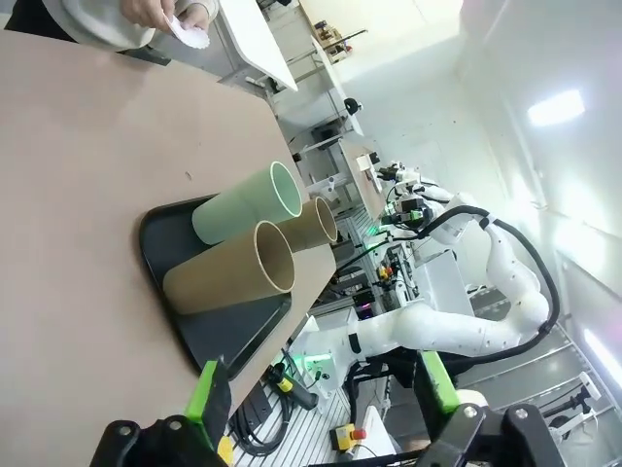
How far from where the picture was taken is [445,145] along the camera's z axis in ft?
17.068

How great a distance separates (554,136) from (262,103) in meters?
2.982

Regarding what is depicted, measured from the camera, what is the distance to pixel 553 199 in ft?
10.567

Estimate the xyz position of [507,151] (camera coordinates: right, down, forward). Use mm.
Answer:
(2775, -1199, 4268)

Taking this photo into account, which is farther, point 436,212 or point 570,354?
point 570,354

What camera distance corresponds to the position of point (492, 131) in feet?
15.352

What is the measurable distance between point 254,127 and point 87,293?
0.688 meters

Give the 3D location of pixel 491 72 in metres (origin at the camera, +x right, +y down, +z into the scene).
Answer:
(2.215, -1.999, 3.545)

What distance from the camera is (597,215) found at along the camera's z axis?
7.481ft

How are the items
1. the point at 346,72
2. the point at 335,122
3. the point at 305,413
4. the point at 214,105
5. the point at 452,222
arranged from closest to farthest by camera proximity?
the point at 214,105 < the point at 305,413 < the point at 452,222 < the point at 346,72 < the point at 335,122

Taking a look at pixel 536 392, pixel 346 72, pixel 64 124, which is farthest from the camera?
pixel 346 72

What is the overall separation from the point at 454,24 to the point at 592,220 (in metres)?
2.646

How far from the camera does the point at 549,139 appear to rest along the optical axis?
2.794 meters

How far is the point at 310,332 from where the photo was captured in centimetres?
103.6

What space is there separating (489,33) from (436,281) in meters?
2.767

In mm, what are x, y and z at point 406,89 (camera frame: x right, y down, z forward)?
(1495, -2263, 4912)

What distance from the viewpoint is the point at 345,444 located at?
37.46 inches

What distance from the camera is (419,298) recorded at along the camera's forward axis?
250.3cm

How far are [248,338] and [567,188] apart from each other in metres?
3.503

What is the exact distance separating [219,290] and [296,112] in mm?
4017

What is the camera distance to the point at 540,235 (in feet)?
13.121

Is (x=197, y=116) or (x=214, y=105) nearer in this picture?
(x=197, y=116)

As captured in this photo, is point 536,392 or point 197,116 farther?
point 536,392
